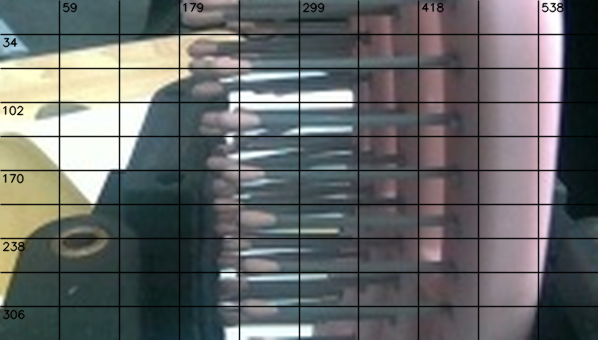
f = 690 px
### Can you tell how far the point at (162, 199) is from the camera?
About 0.080 m.

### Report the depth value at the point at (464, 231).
About 0.072 m.

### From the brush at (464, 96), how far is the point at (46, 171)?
About 0.211 m.

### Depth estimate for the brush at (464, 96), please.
About 0.068 m.

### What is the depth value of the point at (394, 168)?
About 0.075 m.

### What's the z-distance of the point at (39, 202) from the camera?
About 0.258 m.

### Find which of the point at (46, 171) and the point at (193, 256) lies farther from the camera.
The point at (46, 171).

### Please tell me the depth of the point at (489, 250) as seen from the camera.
About 0.072 m.

